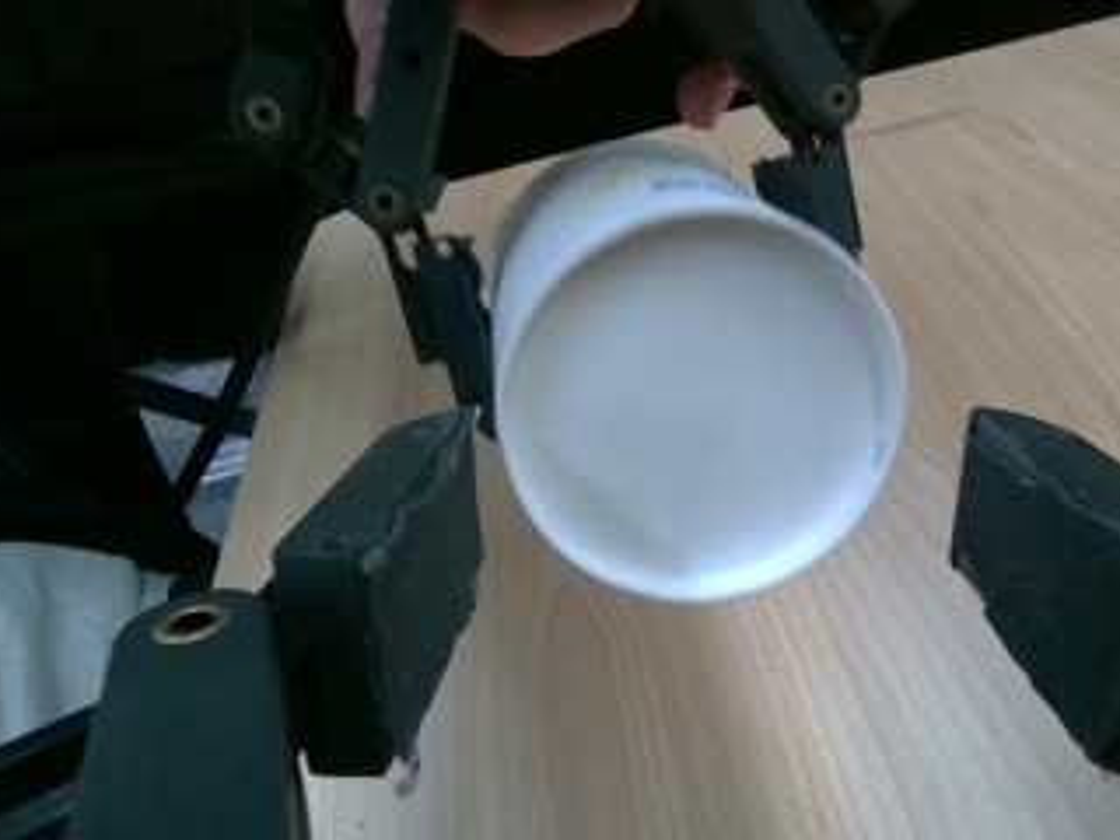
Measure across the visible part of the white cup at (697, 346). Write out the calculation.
True span ≈ 5.2 cm
Edges: (564, 553), (782, 214)
Span in the image = √((782 − 564)² + (553 − 214)²) = 403 px
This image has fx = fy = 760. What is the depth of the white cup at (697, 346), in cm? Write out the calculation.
Depth = focal length × true span / span in the image = 760 × 5.2 / 403 = 9.8 cm
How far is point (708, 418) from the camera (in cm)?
10.4
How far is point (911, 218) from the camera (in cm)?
36.6
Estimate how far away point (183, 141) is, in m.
0.314
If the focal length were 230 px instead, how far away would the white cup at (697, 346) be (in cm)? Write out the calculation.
Depth = focal length × true span / span in the image = 230 × 5.2 / 403 = 3.0 cm
